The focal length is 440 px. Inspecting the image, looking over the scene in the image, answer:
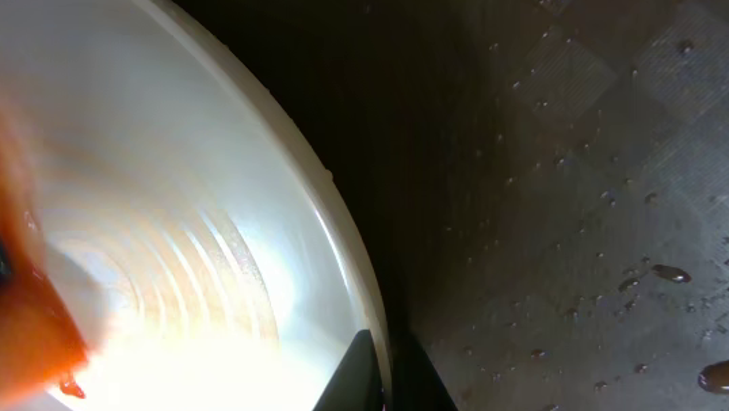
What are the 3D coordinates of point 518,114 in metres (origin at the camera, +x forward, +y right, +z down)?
(0.074, 0.027, -0.016)

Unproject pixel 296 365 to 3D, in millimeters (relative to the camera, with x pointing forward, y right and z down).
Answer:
(116, -18, 41)

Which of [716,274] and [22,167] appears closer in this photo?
[716,274]

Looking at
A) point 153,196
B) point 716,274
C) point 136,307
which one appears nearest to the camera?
point 716,274

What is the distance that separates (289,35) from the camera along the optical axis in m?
0.08

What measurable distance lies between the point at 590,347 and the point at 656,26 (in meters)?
0.06

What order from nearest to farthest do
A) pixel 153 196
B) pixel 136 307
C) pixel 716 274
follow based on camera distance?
pixel 716 274 → pixel 153 196 → pixel 136 307

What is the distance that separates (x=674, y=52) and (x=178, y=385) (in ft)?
0.49

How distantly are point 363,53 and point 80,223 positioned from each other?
0.297 ft

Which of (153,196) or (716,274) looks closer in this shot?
(716,274)

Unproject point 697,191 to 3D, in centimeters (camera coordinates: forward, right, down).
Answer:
(7.0, 5.5, -0.2)

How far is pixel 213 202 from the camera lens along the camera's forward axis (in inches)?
3.97

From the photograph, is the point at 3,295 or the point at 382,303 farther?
the point at 3,295

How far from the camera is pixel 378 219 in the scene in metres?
0.09

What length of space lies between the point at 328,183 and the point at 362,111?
0.055ft

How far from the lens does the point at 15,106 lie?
0.353ft

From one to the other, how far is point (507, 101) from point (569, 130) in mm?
12

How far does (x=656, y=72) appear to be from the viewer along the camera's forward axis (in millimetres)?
64

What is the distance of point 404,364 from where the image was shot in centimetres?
7.6

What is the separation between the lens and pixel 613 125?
0.229 feet

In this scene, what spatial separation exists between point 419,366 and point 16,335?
0.13 m

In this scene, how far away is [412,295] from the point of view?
0.10 meters

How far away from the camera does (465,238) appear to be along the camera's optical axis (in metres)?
0.09
